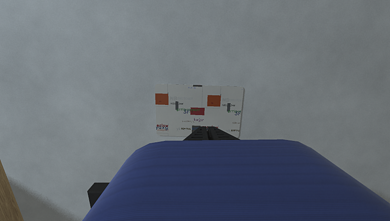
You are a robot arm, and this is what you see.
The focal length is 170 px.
Q1. How far is the card at (197,108) from the end effector fingertips in centimetres?
A1. Roughly 3.0 cm

